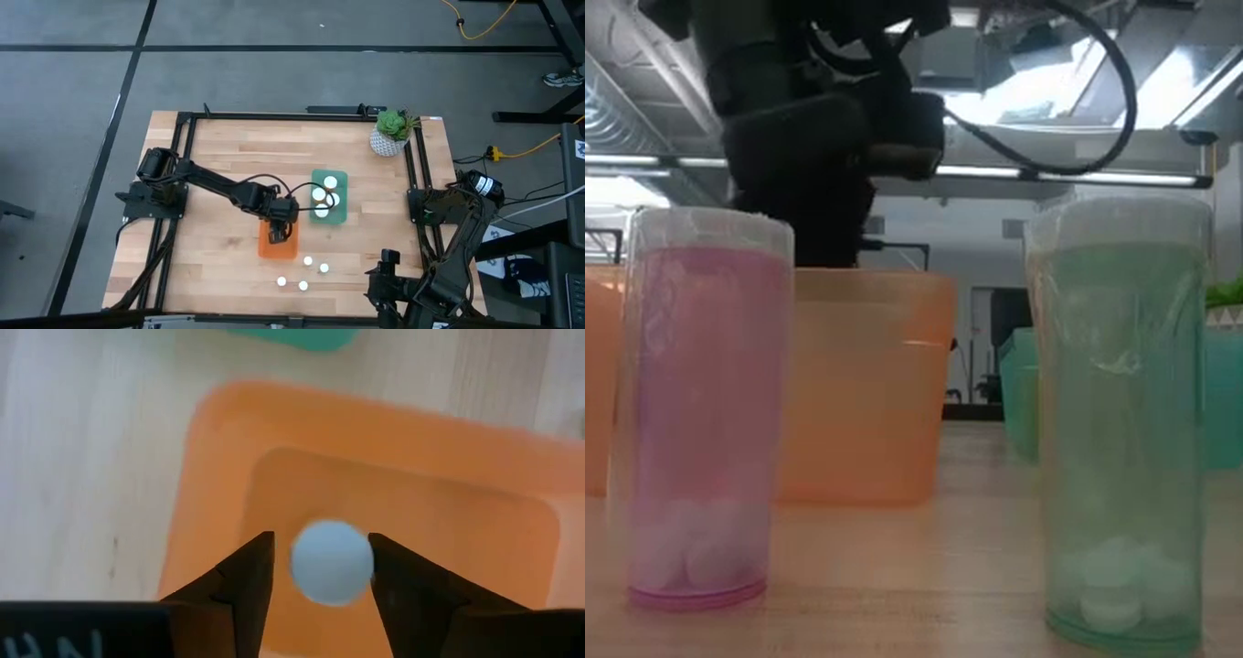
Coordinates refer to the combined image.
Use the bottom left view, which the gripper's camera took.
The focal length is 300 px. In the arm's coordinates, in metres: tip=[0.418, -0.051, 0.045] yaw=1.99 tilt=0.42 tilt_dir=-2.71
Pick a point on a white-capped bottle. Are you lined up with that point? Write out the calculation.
White-capped bottle: at (331, 561)
Where the gripper would land: (321, 548)
Error right in the picture: about 0.002 m
Error up in the picture: about -0.002 m
Picture right, in the arm's axes = (cos(yaw), sin(yaw)) = (cos(1.99), sin(1.99)) = (-0.407, 0.913)
Picture up, in the arm's axes = (-sin(yaw), cos(yaw)) = (-0.913, -0.407)
Move = error right * picture right + error up * picture up = 0.002 * (-0.407, 0.913) + (-0.002) * (-0.913, -0.407) = (0.001, 0.003) m
Target = tip + move = (0.418, -0.051) + (0.001, 0.003) = (0.419, -0.048) m
Length of the move = sqrt(0.001^2 + 0.003^2) = 0.003 m
Lined up (within 0.02 m)? 0.003 < 0.02, so yes
